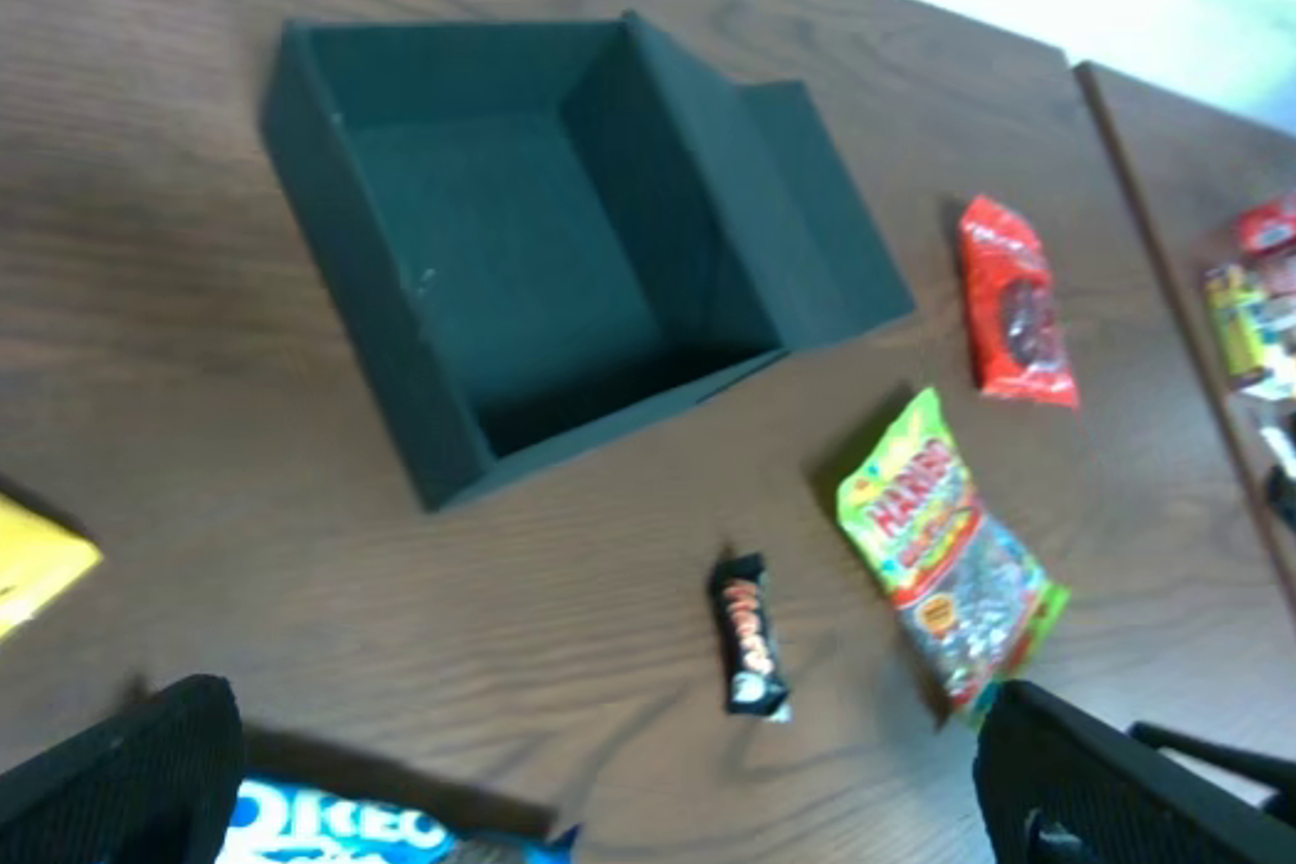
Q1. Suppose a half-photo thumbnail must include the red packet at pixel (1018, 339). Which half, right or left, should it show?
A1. right

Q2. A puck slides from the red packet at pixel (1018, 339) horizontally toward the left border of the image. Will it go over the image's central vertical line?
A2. yes

